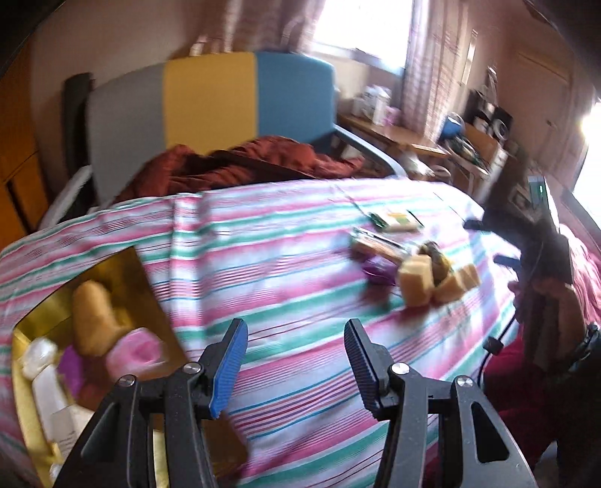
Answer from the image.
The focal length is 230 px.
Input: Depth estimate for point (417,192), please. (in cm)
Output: 57.1 centimetres
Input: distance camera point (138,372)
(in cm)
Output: 15.6 centimetres
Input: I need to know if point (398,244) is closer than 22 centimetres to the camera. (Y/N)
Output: N
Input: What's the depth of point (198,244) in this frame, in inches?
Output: 13.4 inches
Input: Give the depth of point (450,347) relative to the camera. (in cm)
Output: 25.2 centimetres
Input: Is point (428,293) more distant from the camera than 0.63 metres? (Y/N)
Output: N
